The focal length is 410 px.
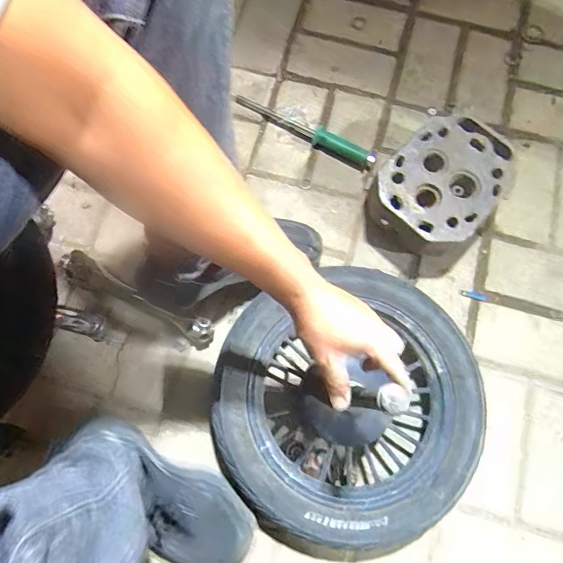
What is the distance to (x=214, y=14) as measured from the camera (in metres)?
0.304

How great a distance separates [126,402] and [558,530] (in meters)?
0.612

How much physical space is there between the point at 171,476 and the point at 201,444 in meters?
0.078

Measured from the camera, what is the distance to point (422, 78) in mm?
732

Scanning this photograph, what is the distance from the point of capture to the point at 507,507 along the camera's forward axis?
572 millimetres

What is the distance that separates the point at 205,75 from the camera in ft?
1.090

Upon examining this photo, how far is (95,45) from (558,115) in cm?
79.9

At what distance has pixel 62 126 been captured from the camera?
236 millimetres

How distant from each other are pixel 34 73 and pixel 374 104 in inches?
24.30

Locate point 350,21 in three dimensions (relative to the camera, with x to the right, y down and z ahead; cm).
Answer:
(12.8, -48.4, 77.4)

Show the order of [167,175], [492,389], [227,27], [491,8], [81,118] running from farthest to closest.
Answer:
[491,8]
[492,389]
[227,27]
[167,175]
[81,118]

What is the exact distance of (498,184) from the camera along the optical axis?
61.0 cm

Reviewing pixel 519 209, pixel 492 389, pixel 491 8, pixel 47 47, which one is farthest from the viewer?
pixel 491 8

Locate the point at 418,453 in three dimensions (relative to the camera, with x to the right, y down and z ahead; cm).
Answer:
(17.8, 22.5, 54.6)

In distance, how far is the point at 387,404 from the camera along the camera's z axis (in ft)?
1.156

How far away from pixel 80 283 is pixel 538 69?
34.14 inches

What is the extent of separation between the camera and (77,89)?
0.227 m

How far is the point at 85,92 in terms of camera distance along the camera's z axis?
230 millimetres

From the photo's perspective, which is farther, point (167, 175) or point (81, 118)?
point (167, 175)

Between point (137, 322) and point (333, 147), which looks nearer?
point (137, 322)

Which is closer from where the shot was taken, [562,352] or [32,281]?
[32,281]

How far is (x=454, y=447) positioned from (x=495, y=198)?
0.347 meters

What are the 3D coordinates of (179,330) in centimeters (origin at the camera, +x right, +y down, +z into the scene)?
(-15.5, 7.5, 61.2)
